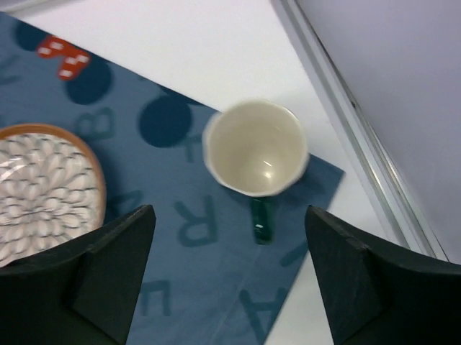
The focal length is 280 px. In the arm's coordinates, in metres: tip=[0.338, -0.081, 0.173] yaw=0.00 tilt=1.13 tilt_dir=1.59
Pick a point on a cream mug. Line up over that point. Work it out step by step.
Cream mug: at (256, 147)
Spot straight below the gripper: (237, 232)
Gap right in the picture ≈ 0.020 m
Gap up in the picture ≈ 0.072 m
Picture right, in the arm's axes = (cos(yaw), sin(yaw)) = (cos(0.00), sin(0.00)) = (1.000, 0.000)
Picture up, in the arm's axes = (-sin(yaw), cos(yaw)) = (0.000, 1.000)
Move = gap right * picture right + gap up * picture up = 0.020 * (1.000, 0.000) + 0.072 * (0.000, 1.000) = (0.020, 0.072) m
New position = tip + move = (0.338, -0.081) + (0.020, 0.072) = (0.358, -0.009) m
Distance to move = sqrt(0.020^2 + 0.072^2) = 0.075 m
Already lined up (within 0.02 m)? 0.075 >= 0.02, so no
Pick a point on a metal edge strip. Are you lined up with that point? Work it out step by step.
Metal edge strip: at (346, 122)
Spot straight below the gripper: (237, 232)
Gap right in the picture ≈ 0.137 m
Gap up in the picture ≈ 0.133 m
Picture right, in the arm's axes = (cos(yaw), sin(yaw)) = (cos(0.00), sin(0.00)) = (1.000, 0.000)
Picture up, in the arm's axes = (-sin(yaw), cos(yaw)) = (0.000, 1.000)
Move = gap right * picture right + gap up * picture up = 0.137 * (1.000, 0.000) + 0.133 * (0.000, 1.000) = (0.137, 0.133) m
New position = tip + move = (0.338, -0.081) + (0.137, 0.133) = (0.475, 0.052) m
Distance to move = sqrt(0.137^2 + 0.133^2) = 0.191 m
Lined up (within 0.02 m)? 0.191 >= 0.02, so no
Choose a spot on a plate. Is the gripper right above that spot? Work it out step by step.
Plate: at (43, 187)
Spot straight below the gripper: (237, 232)
Gap right in the picture ≈ -0.233 m
Gap up in the picture ≈ 0.052 m
Picture right, in the arm's axes = (cos(yaw), sin(yaw)) = (cos(0.00), sin(0.00)) = (1.000, 0.000)
Picture up, in the arm's axes = (-sin(yaw), cos(yaw)) = (0.000, 1.000)
Move = gap right * picture right + gap up * picture up = -0.233 * (1.000, 0.000) + 0.052 * (0.000, 1.000) = (-0.233, 0.052) m
New position = tip + move = (0.338, -0.081) + (-0.233, 0.052) = (0.105, -0.029) m
Distance to move = sqrt((-0.233)^2 + 0.052^2) = 0.239 m
Lined up (within 0.02 m)? 0.239 >= 0.02, so no
